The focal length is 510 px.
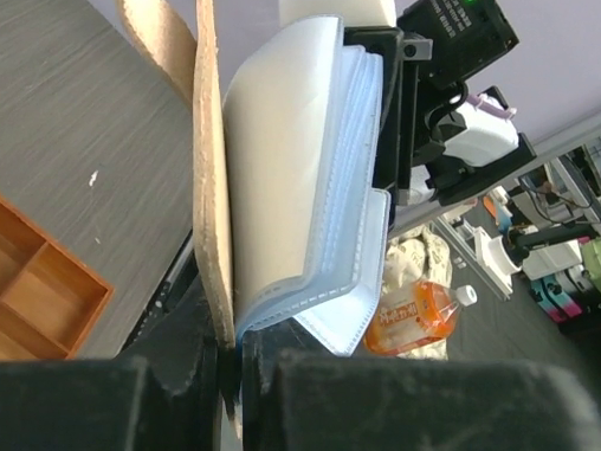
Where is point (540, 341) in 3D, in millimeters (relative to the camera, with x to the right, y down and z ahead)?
(1871, 913, 4309)

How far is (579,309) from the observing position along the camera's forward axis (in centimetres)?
453.3

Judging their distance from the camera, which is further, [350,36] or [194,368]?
[350,36]

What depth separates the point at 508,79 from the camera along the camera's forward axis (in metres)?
0.781

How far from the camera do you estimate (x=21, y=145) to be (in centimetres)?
57.5

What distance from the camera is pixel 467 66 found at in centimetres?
31.0

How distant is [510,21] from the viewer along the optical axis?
0.731 m

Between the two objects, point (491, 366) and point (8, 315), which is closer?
point (491, 366)

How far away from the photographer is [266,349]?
8.5 cm

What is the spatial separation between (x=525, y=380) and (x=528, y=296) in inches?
196.15

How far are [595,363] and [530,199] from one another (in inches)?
184.65

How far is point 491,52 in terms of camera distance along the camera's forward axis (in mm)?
300

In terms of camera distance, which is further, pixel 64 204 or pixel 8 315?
pixel 64 204

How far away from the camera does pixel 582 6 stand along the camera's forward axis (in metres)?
0.706

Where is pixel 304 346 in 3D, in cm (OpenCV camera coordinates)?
(0.0, 2.1, 8.9)

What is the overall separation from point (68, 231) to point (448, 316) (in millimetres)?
607

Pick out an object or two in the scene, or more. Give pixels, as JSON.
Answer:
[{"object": "pockets", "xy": [304, 184]}, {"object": "tan cover", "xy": [211, 172]}]

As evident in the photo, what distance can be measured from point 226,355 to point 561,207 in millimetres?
1067
